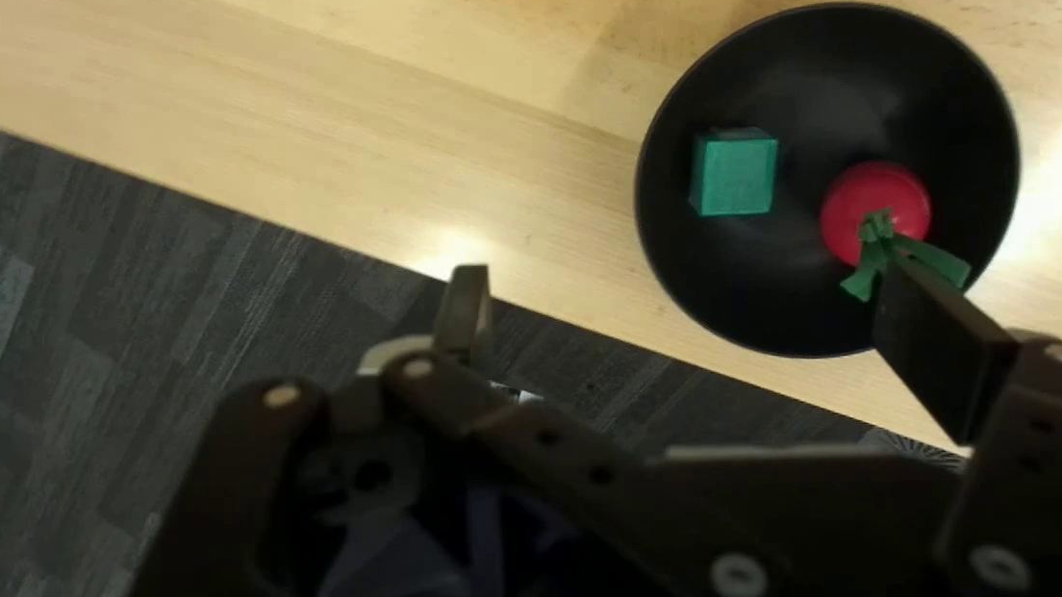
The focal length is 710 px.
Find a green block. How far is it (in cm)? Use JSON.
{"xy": [737, 177], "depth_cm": 36.5}
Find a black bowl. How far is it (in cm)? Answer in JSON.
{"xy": [828, 46], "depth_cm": 34.8}
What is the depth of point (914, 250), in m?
0.302
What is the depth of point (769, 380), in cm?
44.4
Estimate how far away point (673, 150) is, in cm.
37.1
